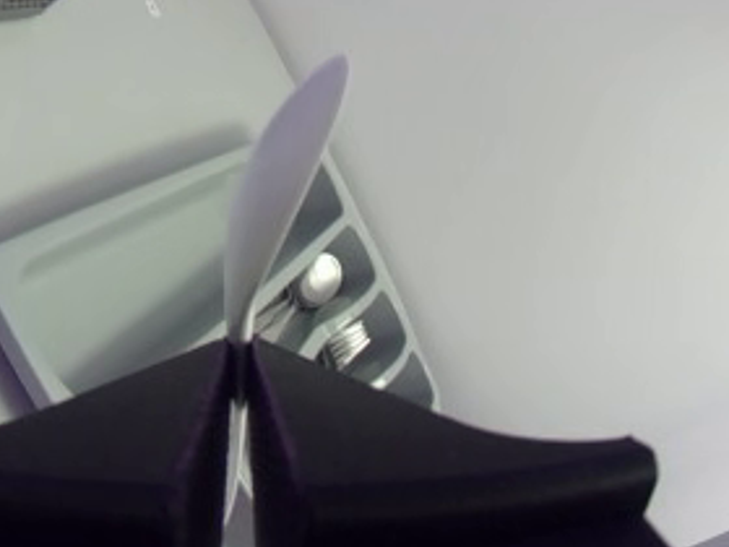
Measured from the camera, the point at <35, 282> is 0.251 metres away.
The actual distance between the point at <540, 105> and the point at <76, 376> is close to 0.600 metres.
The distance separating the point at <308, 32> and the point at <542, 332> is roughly 0.492 metres.
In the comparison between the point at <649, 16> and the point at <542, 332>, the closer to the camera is the point at <649, 16>.
